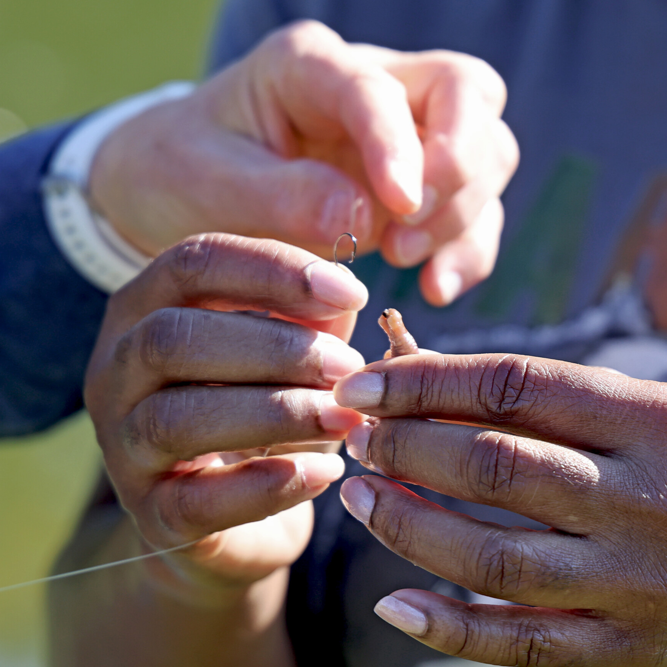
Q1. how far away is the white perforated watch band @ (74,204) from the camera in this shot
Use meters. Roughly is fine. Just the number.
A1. 0.31

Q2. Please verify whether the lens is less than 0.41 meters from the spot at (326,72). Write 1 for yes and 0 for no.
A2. 1

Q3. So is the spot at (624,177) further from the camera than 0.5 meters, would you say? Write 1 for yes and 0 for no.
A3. 0

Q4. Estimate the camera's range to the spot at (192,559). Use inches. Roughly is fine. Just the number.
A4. 10

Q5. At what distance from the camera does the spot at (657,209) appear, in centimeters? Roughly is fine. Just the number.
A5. 35

